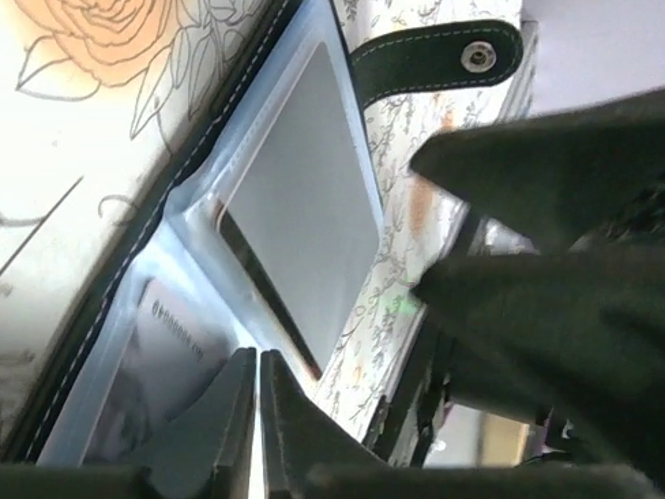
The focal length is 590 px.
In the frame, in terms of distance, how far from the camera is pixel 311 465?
0.07 m

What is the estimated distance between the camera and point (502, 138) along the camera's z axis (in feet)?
0.50

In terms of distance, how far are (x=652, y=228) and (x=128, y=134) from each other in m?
0.14

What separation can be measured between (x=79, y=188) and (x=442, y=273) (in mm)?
70

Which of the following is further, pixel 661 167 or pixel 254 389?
pixel 661 167

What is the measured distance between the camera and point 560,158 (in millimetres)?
155

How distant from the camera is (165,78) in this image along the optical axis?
11.0 centimetres

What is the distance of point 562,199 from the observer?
0.16m

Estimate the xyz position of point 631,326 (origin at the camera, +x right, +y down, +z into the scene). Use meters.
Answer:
(0.056, 0.015, 0.116)

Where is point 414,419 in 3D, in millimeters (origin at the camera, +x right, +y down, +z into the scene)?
(44, 92, 320)

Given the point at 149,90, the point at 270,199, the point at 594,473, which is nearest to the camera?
the point at 594,473

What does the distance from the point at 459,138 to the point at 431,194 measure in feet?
0.50

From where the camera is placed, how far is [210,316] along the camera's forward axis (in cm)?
12.5

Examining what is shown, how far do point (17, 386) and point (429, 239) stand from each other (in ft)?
0.85

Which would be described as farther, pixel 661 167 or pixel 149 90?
pixel 661 167

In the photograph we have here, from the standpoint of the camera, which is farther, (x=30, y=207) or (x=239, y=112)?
(x=239, y=112)

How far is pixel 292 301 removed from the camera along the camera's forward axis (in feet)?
0.48

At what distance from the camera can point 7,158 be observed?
8.1 centimetres

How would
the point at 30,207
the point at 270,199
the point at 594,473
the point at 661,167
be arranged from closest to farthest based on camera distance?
the point at 594,473
the point at 30,207
the point at 270,199
the point at 661,167

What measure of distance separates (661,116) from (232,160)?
0.10m

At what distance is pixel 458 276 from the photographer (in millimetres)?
117

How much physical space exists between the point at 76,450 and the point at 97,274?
31mm

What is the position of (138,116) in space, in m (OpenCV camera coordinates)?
(-0.035, -0.024, 0.104)
